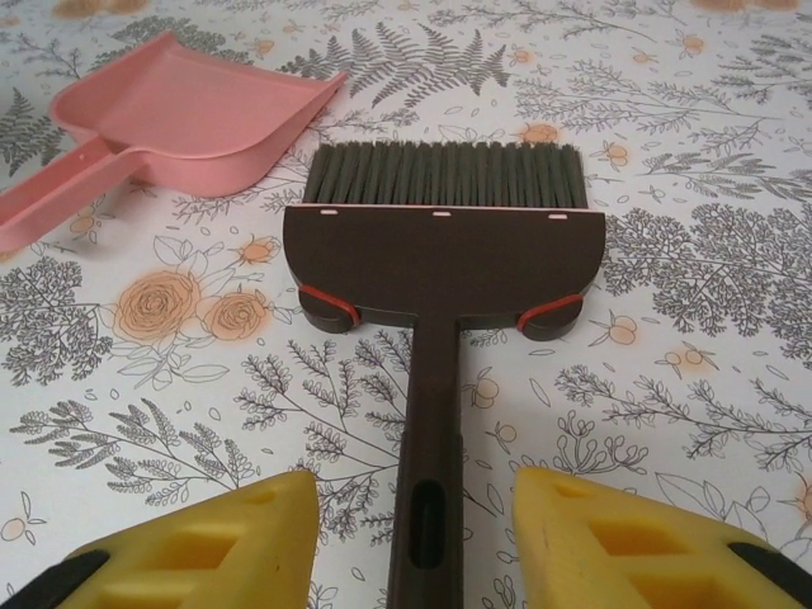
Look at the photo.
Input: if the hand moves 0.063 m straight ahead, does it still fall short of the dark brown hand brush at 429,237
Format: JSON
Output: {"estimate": true}
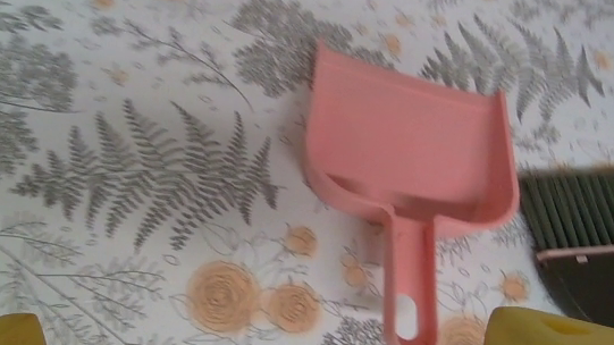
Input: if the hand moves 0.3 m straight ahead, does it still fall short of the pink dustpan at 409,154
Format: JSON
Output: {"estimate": false}
